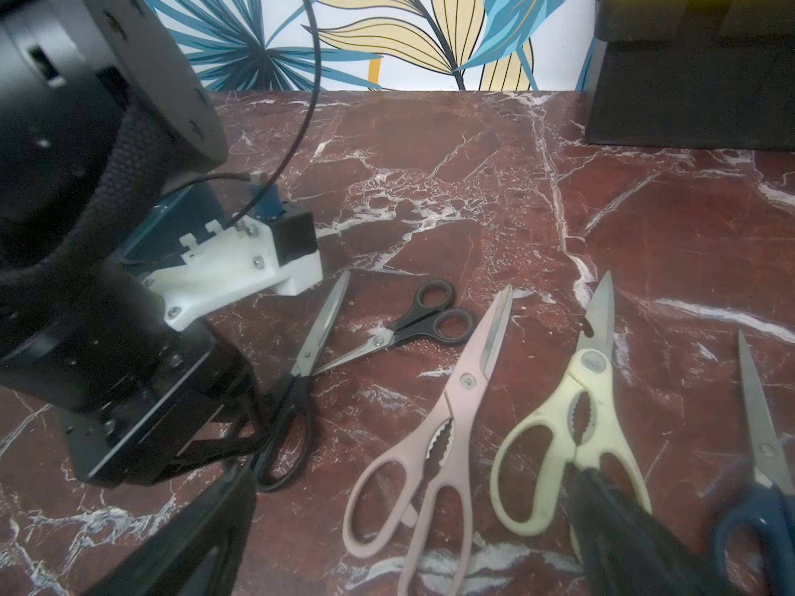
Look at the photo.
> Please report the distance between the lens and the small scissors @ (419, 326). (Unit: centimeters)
27.0 cm
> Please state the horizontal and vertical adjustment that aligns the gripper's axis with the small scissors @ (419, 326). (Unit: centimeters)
right: 0.6 cm and down: 5.4 cm
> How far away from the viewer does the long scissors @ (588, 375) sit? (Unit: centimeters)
22.5 cm
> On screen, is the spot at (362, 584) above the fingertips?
no
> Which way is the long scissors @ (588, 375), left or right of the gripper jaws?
right
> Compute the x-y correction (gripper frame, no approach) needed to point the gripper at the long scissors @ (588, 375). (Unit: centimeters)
right: 11.8 cm and down: 5.8 cm
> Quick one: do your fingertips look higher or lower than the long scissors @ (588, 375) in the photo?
lower
